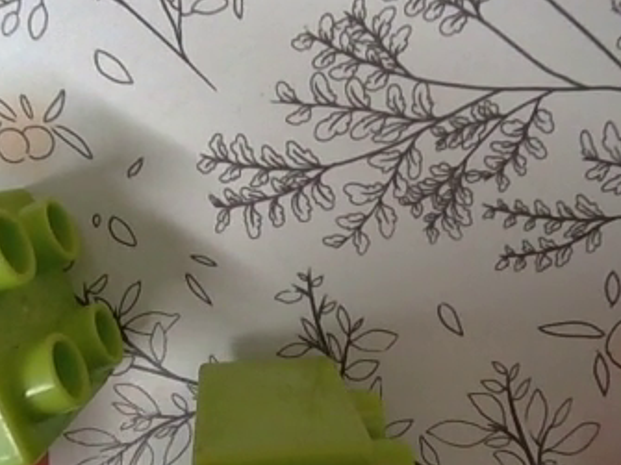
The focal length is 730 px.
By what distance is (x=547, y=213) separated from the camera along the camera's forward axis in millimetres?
105

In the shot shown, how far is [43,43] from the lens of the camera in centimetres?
10.3

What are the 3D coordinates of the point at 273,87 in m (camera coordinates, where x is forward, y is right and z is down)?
(0.104, -0.005, -0.021)

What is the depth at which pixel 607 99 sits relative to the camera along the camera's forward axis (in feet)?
0.338

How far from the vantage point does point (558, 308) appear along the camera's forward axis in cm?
10.7

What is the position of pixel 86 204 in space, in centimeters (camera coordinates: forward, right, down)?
(10.6, -3.3, -0.4)

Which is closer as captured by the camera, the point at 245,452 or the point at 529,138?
the point at 245,452

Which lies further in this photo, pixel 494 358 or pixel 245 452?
pixel 494 358

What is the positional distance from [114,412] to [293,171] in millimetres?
46

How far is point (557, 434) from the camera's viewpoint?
11.0 cm

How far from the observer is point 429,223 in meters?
0.106

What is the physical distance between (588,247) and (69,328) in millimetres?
74

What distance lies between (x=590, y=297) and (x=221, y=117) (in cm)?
6.0

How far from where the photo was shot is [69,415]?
0.091m

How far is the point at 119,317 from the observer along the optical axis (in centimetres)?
10.8

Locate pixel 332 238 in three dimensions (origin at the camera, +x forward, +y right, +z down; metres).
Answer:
(0.106, 0.003, 0.001)

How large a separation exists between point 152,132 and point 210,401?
40 mm

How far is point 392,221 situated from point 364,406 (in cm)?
2.7

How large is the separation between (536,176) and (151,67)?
0.057 metres

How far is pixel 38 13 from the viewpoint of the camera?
103 mm

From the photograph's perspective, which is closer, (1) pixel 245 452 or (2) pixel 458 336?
(1) pixel 245 452
